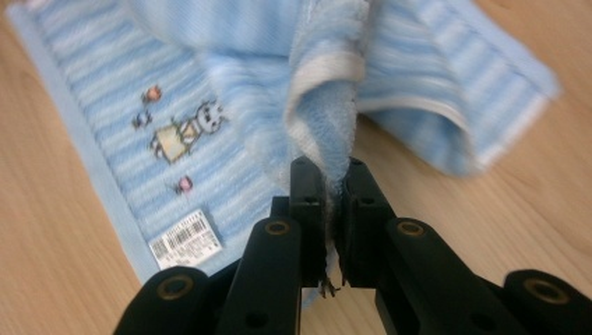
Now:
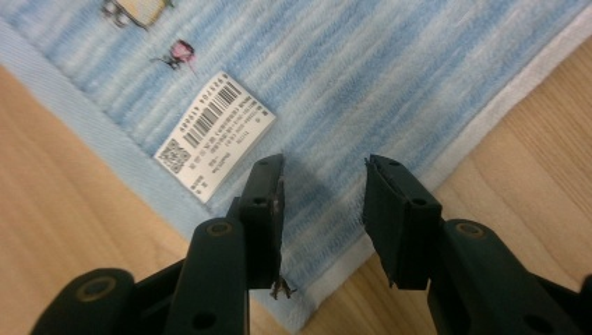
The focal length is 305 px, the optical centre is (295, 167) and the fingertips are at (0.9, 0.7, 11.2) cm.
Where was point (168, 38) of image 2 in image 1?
[180, 172]
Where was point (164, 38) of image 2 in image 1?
[177, 172]
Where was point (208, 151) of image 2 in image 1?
[178, 254]
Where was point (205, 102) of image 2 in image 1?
[184, 226]
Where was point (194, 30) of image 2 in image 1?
[196, 172]
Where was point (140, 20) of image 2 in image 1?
[168, 156]
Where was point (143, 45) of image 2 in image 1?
[164, 172]
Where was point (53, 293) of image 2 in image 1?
out of view
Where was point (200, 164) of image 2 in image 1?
[172, 259]
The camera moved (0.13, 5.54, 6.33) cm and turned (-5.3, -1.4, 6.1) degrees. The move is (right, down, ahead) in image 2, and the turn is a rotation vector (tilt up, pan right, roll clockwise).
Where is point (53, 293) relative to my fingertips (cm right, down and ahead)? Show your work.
Same point in image 1: out of view, so can't triangulate
Depth ≈ 11.8 cm
Right of the camera ≈ -9.5 cm
Down from the camera ≈ 5.0 cm
Offset = (right, down, depth) - fingertips = (-9.5, 5.0, 11.8) - (0.9, 0.7, 11.2) = (-10.4, 4.3, 0.6) cm
Would the fingertips close on that exact spot? no
